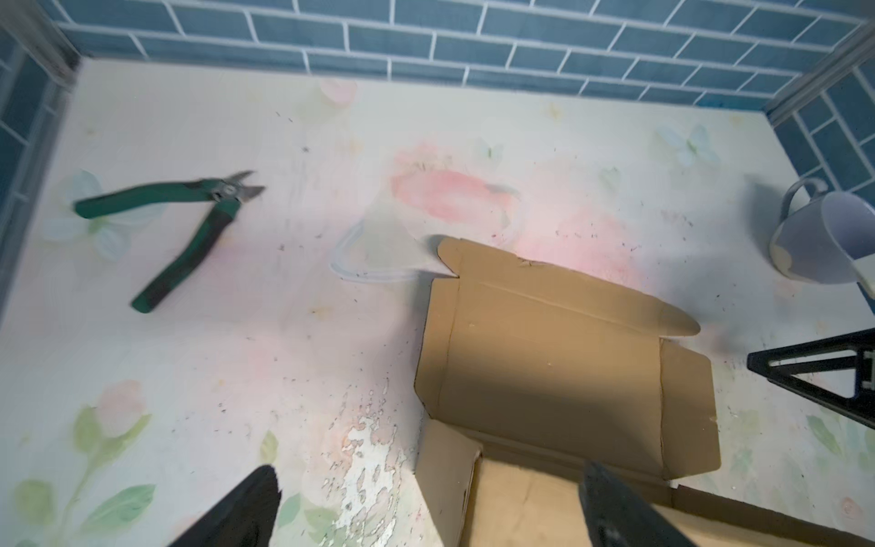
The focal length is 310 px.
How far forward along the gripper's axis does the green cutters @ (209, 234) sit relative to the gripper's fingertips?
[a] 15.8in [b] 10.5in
b
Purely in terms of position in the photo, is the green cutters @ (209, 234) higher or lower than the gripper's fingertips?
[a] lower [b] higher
b
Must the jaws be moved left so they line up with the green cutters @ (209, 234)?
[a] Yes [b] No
a
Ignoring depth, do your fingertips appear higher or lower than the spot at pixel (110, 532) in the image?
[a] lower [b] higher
b
